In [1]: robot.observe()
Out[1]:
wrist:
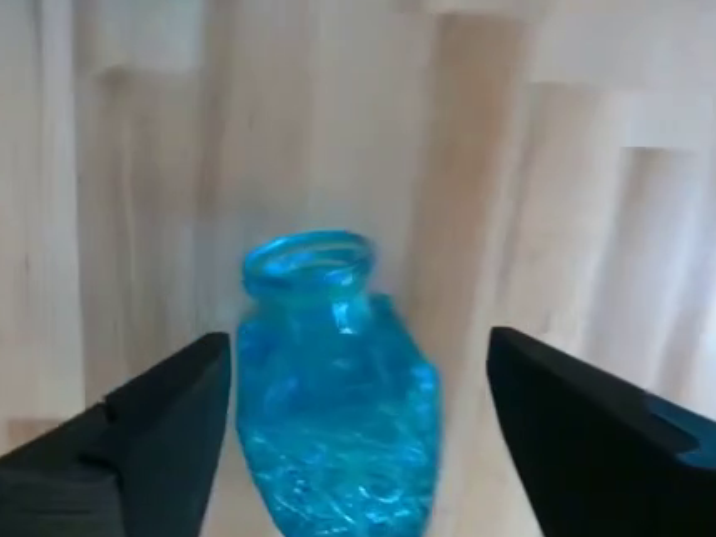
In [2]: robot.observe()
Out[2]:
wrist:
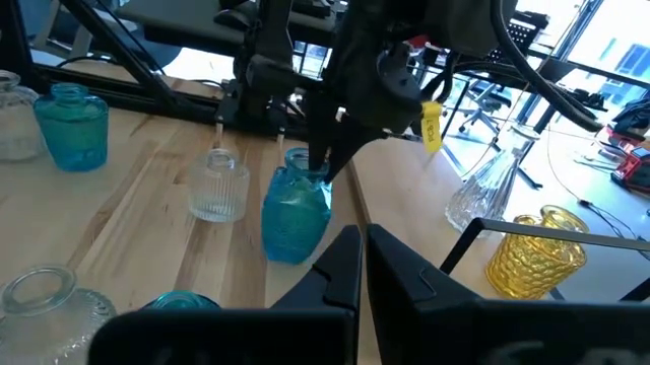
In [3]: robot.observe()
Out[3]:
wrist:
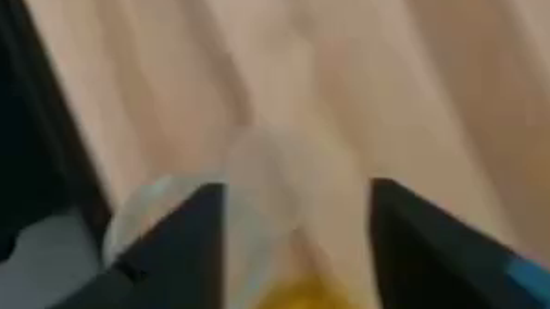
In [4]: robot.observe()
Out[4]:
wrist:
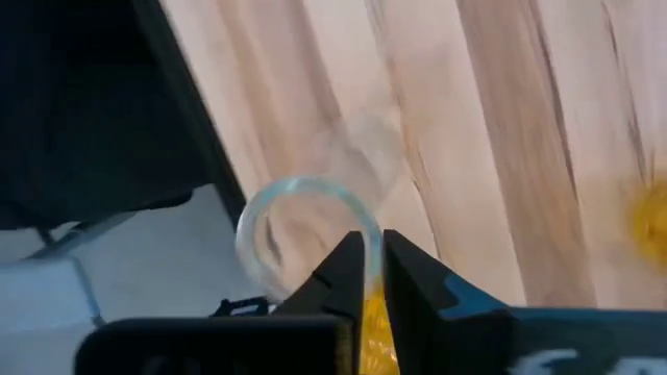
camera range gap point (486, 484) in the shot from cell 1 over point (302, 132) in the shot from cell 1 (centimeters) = 6.8
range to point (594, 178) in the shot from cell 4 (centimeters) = 21.2
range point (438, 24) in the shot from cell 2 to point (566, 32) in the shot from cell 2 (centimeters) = 434.6
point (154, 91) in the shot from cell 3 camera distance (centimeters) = 32.1
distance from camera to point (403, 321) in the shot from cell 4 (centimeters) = 7.7
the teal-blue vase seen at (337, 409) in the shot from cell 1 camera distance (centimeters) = 17.4
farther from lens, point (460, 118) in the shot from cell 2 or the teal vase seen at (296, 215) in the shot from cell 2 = point (460, 118) in the shot from cell 2
